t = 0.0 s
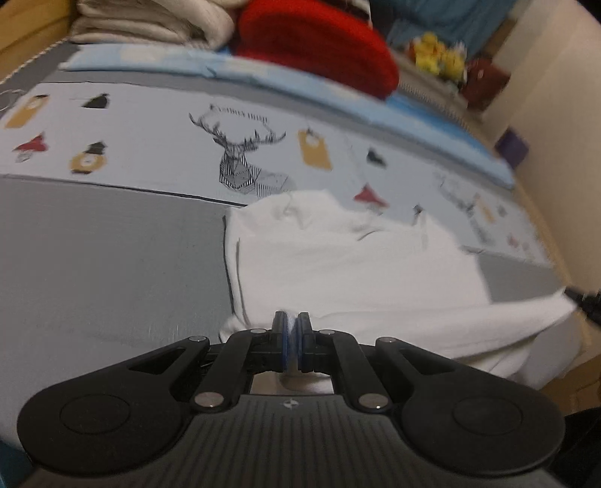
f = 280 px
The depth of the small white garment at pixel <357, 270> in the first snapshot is 39cm.
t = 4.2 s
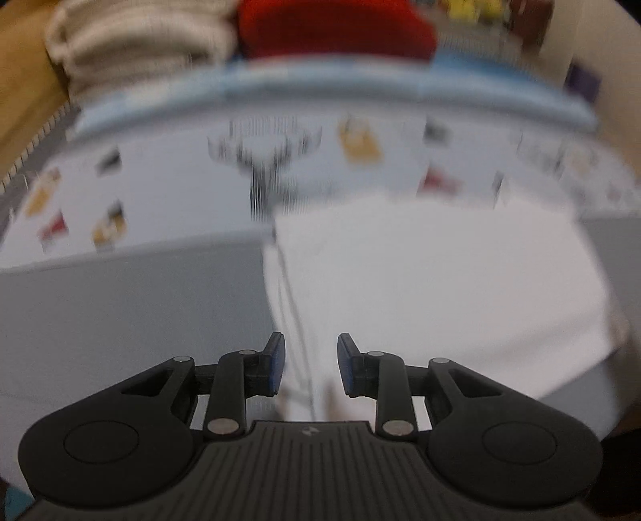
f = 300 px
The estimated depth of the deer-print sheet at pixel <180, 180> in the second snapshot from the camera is 40cm.
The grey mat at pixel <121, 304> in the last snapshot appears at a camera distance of 28cm.
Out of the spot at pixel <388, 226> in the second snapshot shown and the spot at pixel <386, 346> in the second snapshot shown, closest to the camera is the spot at pixel <386, 346> in the second snapshot shown.
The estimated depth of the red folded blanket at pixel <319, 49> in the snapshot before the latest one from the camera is 70cm.
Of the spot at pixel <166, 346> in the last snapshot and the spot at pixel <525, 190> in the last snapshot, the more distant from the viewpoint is the spot at pixel <525, 190> in the last snapshot.
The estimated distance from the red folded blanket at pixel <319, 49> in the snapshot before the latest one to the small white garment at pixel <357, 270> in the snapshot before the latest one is 71cm.
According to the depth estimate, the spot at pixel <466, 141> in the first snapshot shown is 111cm from the camera.
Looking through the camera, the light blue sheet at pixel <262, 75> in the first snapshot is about 64cm away.
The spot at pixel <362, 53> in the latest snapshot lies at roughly 68cm from the camera.
